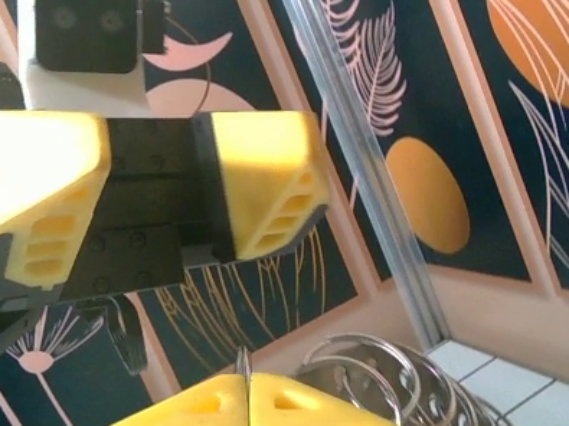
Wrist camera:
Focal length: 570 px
Depth of point (169, 87) from the viewer?
[1] 79 centimeters
[2] 262 centimeters
[3] 44 centimeters
[4] 144 centimeters
Answer:
1
If you measured straight from point (55, 120) to point (437, 183) with a ruler, what would you get?
[1] 144 centimeters
[2] 292 centimeters
[3] 71 centimeters
Answer:
3
From the camera's point of view, is point (46, 218) more than 8 centimeters away?
[1] No
[2] Yes
Answer:
2
Tell me the distance from the viewpoint to point (55, 120).
[1] 13 centimeters
[2] 9 centimeters
Answer:
1
Let me know the depth of point (84, 38).
[1] 14 centimeters
[2] 32 centimeters
[3] 21 centimeters
Answer:
3
Check: point (431, 251) nearer than 40 centimeters to camera?
[1] No
[2] Yes
Answer:
1
Distance of point (437, 183) from the lens?
[1] 147 centimeters
[2] 79 centimeters
[3] 510 centimeters
[4] 274 centimeters
Answer:
2
What's the z-distance of point (320, 20) from the camera?
[1] 39 centimeters
[2] 184 centimeters
[3] 84 centimeters
[4] 402 centimeters
Answer:
3
